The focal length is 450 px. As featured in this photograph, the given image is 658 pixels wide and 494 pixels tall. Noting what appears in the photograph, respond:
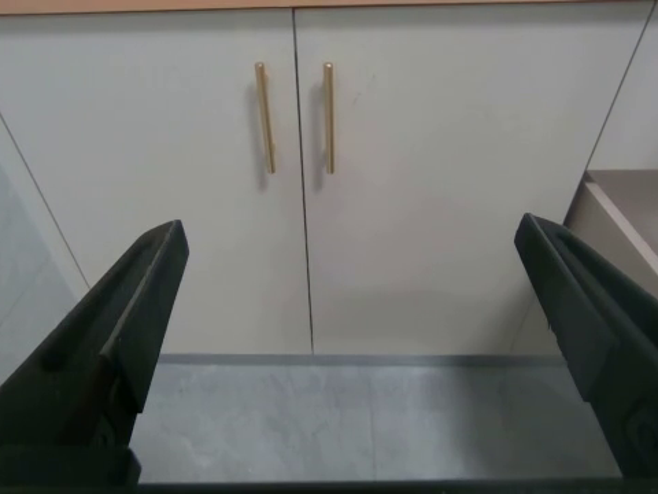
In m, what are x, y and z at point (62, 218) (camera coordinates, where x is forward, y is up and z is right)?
(0.681, 0.043, -0.416)

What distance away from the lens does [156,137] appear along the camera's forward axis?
596mm

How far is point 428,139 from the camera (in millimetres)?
600

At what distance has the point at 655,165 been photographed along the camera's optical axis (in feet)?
2.060

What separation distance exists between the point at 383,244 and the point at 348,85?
265 millimetres

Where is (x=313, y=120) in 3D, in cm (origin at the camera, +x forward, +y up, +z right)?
(58.1, 16.4, -2.2)

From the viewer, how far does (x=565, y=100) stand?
1.857 feet

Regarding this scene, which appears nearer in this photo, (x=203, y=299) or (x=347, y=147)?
(x=347, y=147)

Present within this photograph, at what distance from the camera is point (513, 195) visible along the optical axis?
65.8cm

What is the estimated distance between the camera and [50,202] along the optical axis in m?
0.663

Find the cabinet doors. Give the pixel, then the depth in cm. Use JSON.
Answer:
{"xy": [294, 179], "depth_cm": 63.8}

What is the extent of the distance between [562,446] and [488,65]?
750 millimetres

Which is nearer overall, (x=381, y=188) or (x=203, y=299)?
(x=381, y=188)

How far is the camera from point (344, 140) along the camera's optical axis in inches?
23.65

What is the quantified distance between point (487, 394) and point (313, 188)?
62.3cm

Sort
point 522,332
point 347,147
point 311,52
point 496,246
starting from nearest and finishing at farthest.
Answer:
point 311,52 < point 347,147 < point 496,246 < point 522,332

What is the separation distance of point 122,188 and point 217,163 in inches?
5.95

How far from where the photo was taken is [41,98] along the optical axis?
22.04 inches
